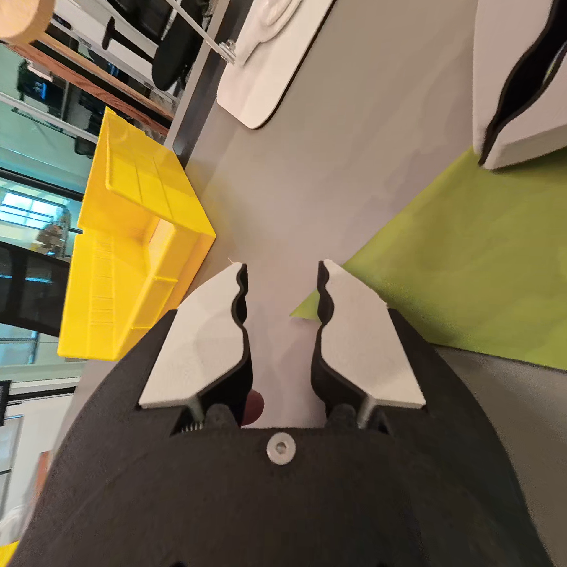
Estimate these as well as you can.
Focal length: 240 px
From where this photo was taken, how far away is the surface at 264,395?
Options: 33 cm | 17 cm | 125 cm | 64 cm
17 cm
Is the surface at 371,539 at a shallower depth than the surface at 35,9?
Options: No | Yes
Yes
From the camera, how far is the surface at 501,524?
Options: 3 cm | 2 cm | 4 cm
4 cm
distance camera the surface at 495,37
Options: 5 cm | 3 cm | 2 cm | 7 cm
7 cm
